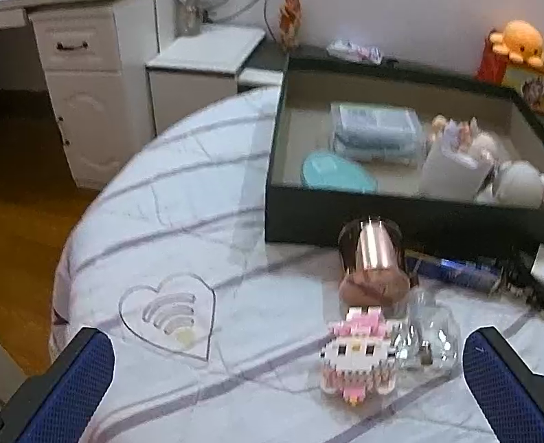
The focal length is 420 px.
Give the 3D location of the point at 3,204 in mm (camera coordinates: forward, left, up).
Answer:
(1355, 1005, 56)

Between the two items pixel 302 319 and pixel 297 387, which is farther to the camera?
pixel 302 319

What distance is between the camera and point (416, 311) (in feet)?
0.844

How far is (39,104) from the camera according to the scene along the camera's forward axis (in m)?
1.881

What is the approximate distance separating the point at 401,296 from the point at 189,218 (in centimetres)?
16.9

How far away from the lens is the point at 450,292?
0.932 feet

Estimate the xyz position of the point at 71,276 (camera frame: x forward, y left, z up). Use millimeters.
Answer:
(297, 154, -42)

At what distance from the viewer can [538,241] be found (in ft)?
0.951

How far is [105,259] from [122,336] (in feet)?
0.219

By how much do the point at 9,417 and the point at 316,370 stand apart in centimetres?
19.4

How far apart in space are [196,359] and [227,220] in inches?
4.73

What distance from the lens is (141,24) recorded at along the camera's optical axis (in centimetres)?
114.6

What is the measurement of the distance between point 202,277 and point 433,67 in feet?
4.655

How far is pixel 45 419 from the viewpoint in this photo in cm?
7.2

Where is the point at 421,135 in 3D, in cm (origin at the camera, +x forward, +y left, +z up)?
(37.5, -14.0, 8.1)

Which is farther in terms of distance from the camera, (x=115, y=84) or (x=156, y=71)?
(x=156, y=71)

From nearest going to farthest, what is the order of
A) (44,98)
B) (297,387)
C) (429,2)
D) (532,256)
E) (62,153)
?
(297,387) < (532,256) < (429,2) < (62,153) < (44,98)

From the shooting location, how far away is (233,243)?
0.309 meters

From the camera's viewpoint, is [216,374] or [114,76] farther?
[114,76]

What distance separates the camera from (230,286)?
11.07 inches

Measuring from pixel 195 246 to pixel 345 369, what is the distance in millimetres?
143

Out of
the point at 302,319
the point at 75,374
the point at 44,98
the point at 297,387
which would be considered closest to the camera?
the point at 75,374

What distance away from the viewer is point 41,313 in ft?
3.452
